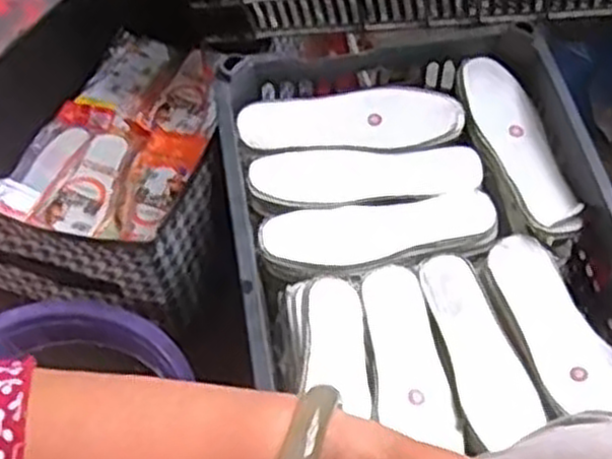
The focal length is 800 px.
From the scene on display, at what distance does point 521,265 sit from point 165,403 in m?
0.492

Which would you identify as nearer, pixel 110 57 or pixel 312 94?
pixel 312 94

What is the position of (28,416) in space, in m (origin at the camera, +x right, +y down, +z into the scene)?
(-0.104, 0.071, 0.308)

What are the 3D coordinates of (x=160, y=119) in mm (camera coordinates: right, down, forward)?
(-190, -145, 1095)

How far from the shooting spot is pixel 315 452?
0.295 meters

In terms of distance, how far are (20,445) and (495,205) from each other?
57.9 centimetres

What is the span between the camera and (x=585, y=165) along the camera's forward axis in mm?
750

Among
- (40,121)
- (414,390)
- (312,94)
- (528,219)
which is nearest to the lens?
(414,390)

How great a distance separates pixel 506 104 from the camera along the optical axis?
2.760 ft

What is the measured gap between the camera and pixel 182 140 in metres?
1.047

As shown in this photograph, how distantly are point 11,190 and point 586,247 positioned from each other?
664 millimetres

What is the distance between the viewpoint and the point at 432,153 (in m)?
0.823

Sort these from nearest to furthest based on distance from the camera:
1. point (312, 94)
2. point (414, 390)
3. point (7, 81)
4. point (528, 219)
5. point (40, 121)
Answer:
point (414, 390), point (528, 219), point (312, 94), point (7, 81), point (40, 121)

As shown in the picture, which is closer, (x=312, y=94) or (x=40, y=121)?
(x=312, y=94)

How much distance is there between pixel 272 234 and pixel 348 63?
21.0 centimetres

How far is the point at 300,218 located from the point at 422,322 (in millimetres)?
158

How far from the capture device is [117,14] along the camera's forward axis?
3.671 ft

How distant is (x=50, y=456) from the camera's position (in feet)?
0.979

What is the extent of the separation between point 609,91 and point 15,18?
0.913 m

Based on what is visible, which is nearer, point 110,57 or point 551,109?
point 551,109

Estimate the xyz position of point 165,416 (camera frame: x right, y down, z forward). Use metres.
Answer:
(-0.053, 0.072, 0.309)

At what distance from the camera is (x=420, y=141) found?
830 millimetres

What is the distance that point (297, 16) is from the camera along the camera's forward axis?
929mm
